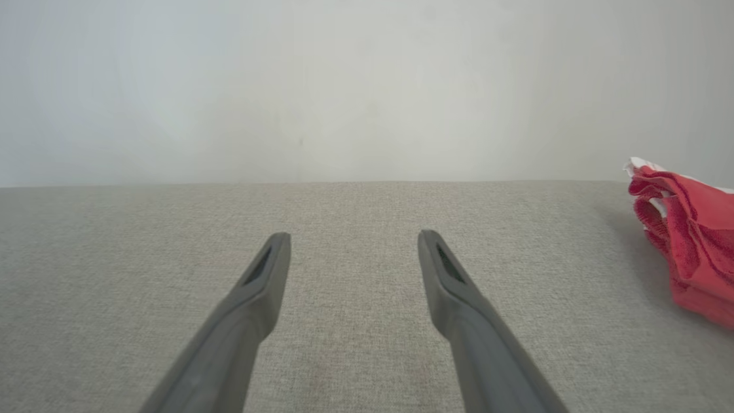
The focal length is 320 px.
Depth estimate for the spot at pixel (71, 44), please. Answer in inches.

18.5 inches

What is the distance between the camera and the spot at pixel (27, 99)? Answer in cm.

50.8 centimeters

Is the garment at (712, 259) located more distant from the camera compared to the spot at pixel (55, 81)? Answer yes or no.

no

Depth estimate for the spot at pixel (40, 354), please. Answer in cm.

16.8 centimeters

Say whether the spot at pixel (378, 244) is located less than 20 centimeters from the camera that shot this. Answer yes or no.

no

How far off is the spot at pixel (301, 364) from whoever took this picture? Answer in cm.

16.5 centimeters

